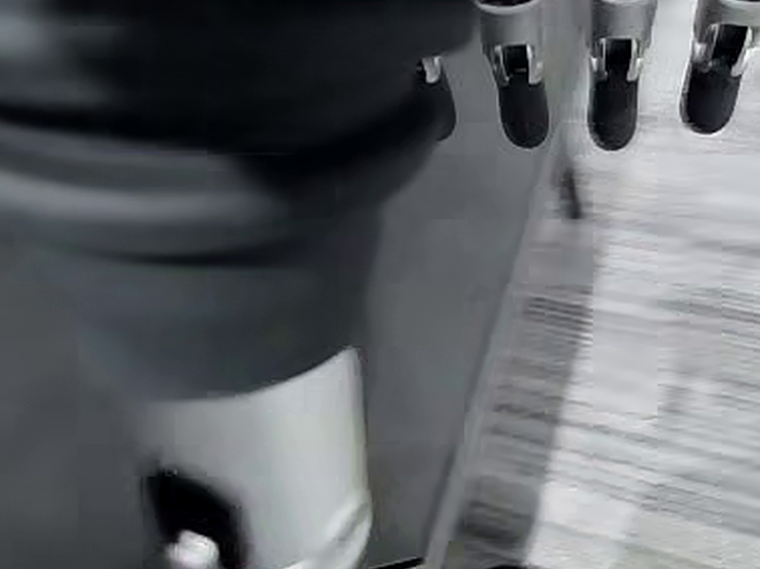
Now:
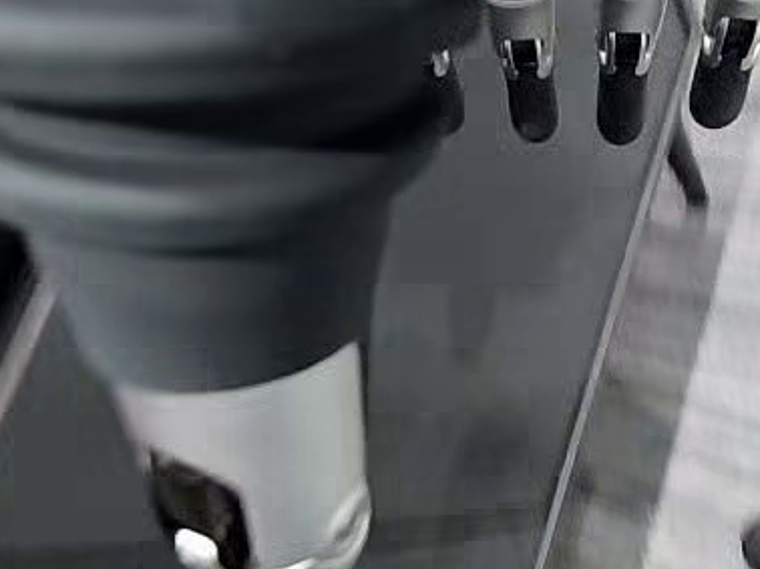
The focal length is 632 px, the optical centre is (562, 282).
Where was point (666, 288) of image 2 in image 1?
[550, 304]
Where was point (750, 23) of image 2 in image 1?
on the gripper
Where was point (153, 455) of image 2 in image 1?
on the gripper
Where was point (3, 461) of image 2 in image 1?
out of view
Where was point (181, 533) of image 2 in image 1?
on the gripper
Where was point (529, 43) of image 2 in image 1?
on the gripper
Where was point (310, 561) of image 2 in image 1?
on the gripper
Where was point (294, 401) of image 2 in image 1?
on the gripper
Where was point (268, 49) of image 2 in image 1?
on the gripper
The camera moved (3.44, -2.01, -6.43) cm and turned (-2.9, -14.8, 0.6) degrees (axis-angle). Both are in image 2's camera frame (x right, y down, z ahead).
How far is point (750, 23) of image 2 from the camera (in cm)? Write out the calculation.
Same point in image 1: it moves with the camera, so can't triangulate
Depth ≈ 13.5 cm
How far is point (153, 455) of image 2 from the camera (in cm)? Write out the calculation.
Same point in image 1: it moves with the camera, so can't triangulate
Depth ≈ 6.9 cm
